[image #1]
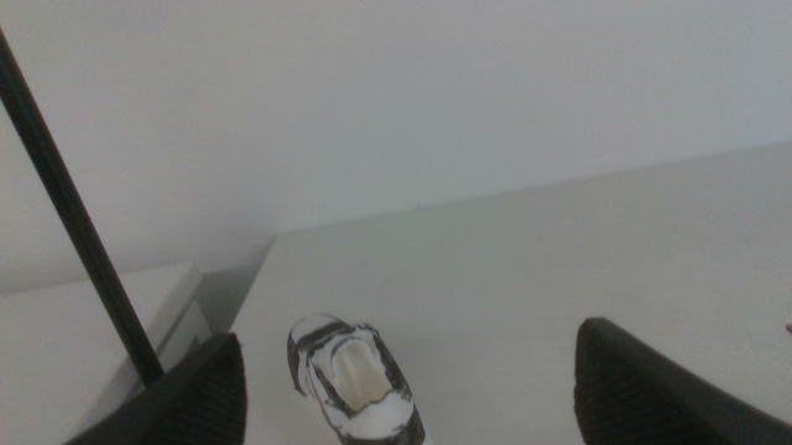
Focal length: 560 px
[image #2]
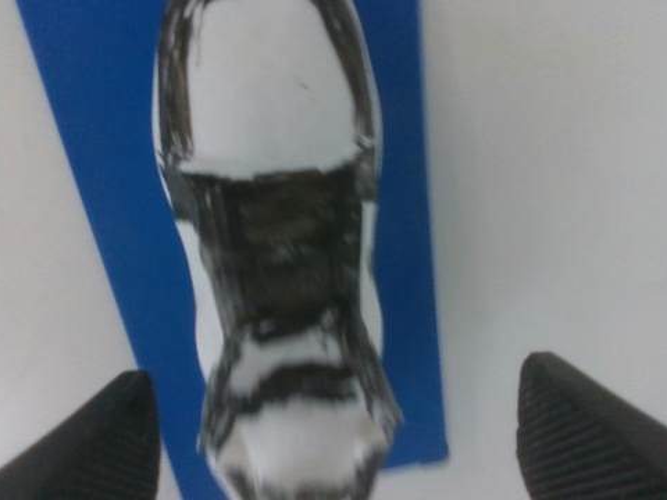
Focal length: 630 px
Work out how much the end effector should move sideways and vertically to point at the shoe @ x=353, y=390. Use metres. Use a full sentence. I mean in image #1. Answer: To center the shoe @ x=353, y=390 on the tool axis, the gripper moves 0.027 meters left and 0.123 meters down.
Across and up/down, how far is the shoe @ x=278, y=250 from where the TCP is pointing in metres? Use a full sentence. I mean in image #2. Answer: The lateral and vertical move bringing the gripper in line with the shoe @ x=278, y=250 is 0.014 meters left and 0.024 meters up.
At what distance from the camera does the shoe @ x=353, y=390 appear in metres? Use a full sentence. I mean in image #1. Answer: The picture puts the shoe @ x=353, y=390 at a depth of 0.299 meters.
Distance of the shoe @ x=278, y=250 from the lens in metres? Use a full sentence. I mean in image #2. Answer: The z-distance from the camera to the shoe @ x=278, y=250 is 0.126 meters.
